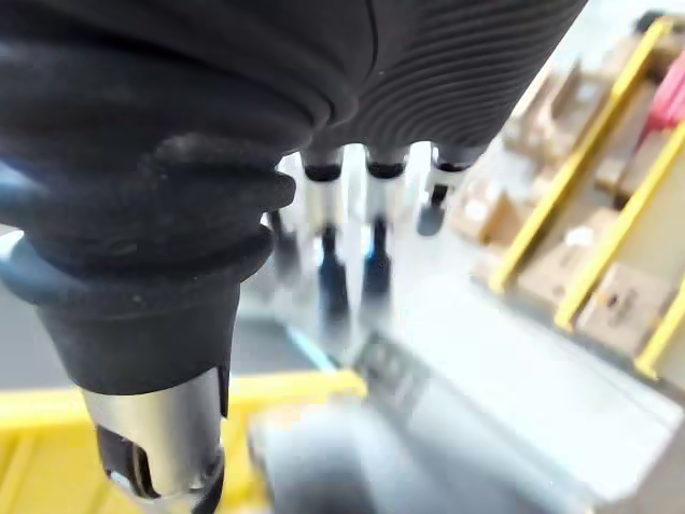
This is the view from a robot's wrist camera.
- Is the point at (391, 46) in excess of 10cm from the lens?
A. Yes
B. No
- B. No
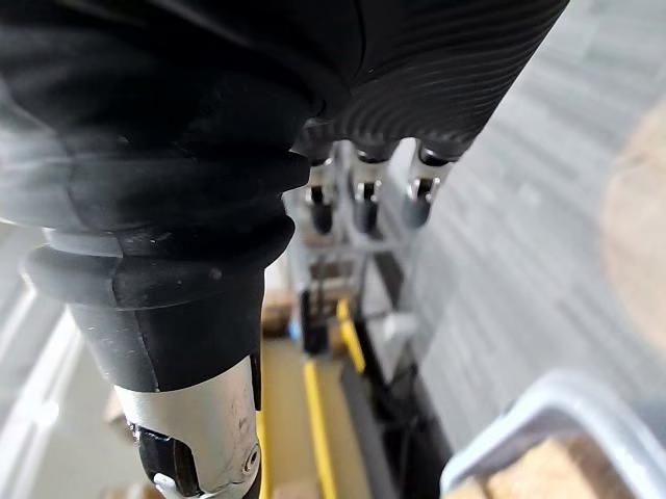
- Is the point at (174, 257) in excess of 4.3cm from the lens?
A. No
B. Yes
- B. Yes
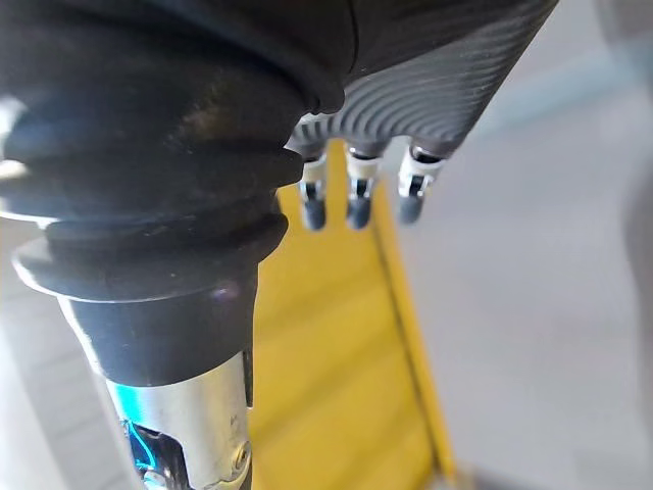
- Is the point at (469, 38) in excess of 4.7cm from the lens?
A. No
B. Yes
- B. Yes
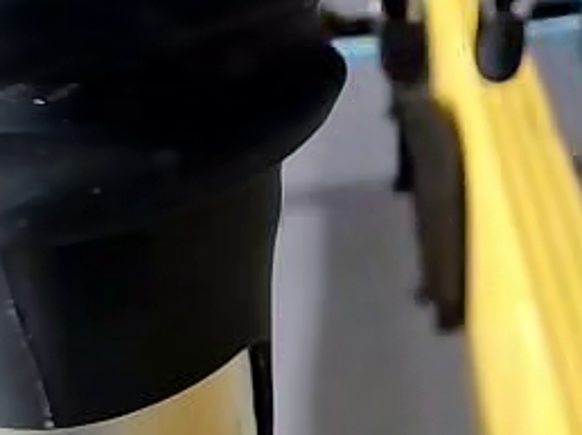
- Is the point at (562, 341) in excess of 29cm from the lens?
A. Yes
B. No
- A. Yes
